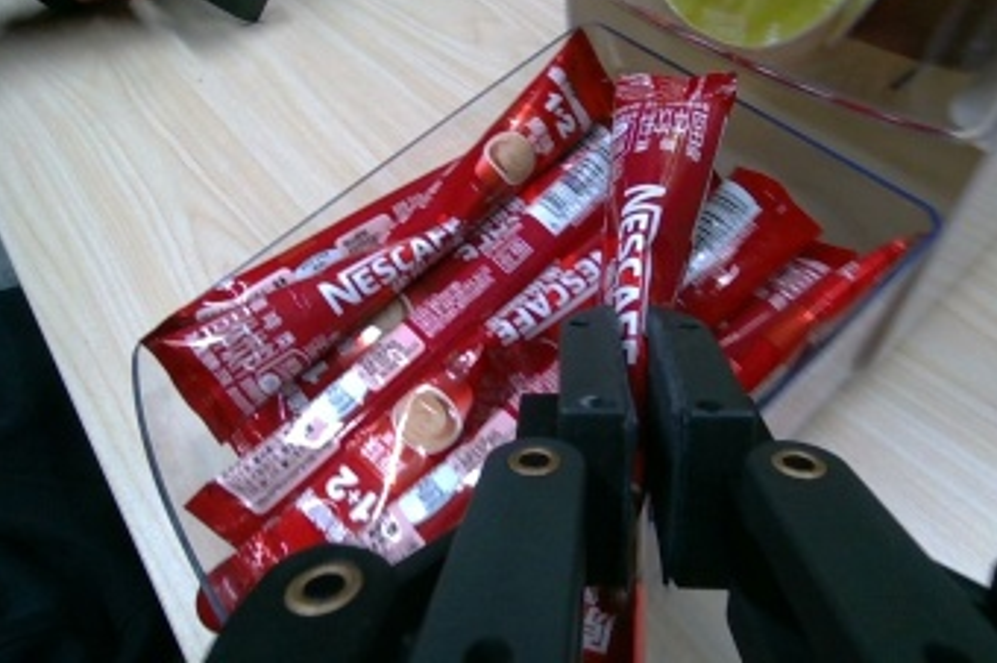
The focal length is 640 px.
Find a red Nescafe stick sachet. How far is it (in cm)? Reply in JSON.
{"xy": [230, 356], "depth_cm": 14.3}
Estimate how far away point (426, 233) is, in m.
0.163
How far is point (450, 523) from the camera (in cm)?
13.0
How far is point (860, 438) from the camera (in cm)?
19.7
